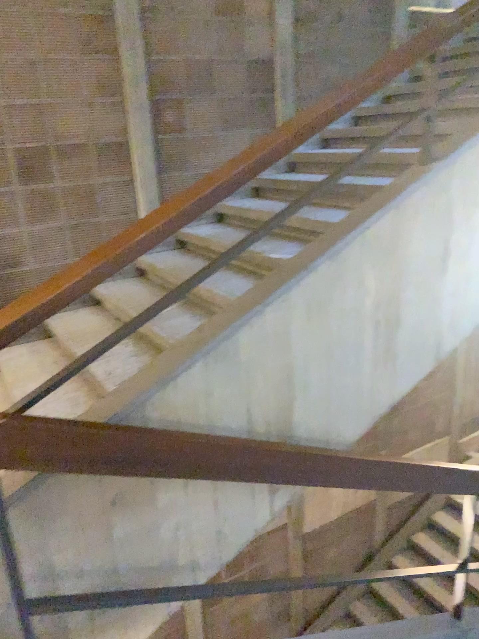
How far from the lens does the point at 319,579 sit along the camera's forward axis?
185 cm

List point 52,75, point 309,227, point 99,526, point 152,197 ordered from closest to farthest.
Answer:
point 99,526, point 309,227, point 52,75, point 152,197

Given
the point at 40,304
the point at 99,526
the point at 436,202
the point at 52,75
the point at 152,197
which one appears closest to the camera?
the point at 40,304

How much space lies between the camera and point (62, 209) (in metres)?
3.50

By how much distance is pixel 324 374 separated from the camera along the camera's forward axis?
6.20 feet

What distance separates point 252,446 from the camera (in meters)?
1.58

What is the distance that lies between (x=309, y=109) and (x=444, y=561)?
2004 millimetres

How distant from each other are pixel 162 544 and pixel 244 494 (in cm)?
32

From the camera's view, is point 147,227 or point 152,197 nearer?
point 147,227

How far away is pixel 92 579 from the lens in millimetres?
1590

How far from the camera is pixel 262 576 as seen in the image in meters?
1.79

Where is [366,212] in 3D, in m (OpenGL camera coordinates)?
(0.46, 0.36, -1.89)

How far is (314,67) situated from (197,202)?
337 cm

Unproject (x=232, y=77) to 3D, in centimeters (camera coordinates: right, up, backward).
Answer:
(-5, 172, -388)

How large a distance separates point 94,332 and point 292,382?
60.1 inches

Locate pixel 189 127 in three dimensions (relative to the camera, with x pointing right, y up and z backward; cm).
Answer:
(-35, 134, -384)

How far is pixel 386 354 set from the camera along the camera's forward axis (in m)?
2.04

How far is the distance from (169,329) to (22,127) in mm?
1719

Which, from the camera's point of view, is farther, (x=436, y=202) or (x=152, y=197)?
(x=152, y=197)

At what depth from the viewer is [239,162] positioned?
1438 millimetres

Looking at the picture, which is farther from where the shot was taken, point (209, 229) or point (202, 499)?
point (209, 229)

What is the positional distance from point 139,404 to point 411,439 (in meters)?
1.22

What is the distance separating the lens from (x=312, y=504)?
204cm
